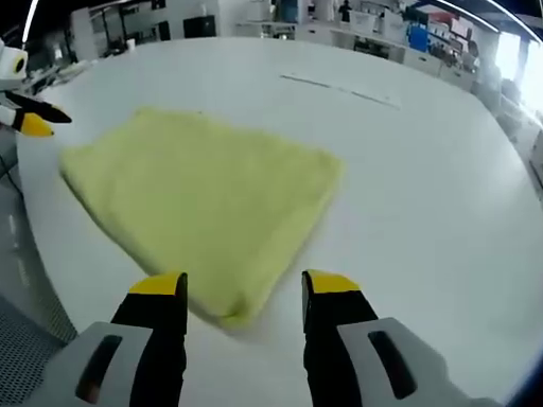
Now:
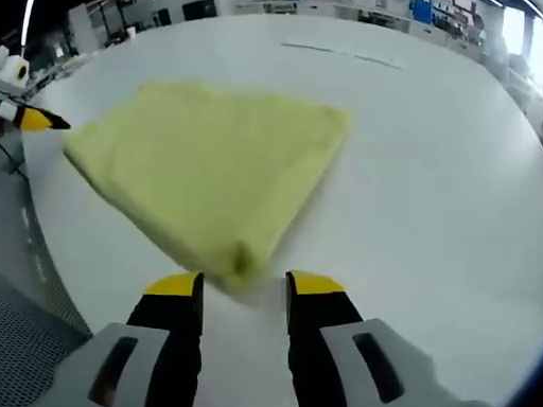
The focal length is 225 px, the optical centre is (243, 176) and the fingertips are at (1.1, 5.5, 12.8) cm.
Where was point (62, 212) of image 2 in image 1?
[60, 237]
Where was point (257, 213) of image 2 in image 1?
[249, 260]
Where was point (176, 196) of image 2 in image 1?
[171, 236]
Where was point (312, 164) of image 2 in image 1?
[305, 214]
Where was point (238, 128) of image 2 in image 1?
[229, 169]
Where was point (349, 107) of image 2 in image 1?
[343, 150]
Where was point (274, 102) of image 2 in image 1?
[270, 143]
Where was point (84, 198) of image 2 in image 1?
[82, 226]
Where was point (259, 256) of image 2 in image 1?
[254, 302]
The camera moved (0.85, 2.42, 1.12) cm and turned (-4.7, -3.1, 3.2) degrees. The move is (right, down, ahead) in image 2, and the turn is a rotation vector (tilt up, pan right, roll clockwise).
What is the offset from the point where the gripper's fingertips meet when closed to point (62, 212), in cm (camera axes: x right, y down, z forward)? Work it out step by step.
Match in image 1: (60, 237)
Lens distortion: too large to triangulate
Estimated depth ≈ 19.7 cm
Right of the camera ≈ -21.2 cm
Down from the camera ≈ 4.2 cm
Offset = (right, down, depth) - fingertips = (-21.2, 4.2, 19.7) - (1.1, 5.5, 12.8) = (-22.3, -1.3, 6.9) cm
Is that point where the fingertips would close? no
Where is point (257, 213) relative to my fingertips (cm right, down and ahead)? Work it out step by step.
Match in image 1: (249, 260)
Lens distortion: too large to triangulate
Estimated depth ≈ 16.3 cm
Right of the camera = (x - centre x) · depth / focal length = (257 - 243) · 16.3 / 225 = 1.0 cm
Down from the camera = (y - centre y) · depth / focal length = (213 - 176) · 16.3 / 225 = 2.7 cm
Offset = (right, down, depth) - fingertips = (1.0, 2.7, 16.3) - (1.1, 5.5, 12.8) = (-0.1, -2.8, 3.5) cm
Is that point where the fingertips would close? no
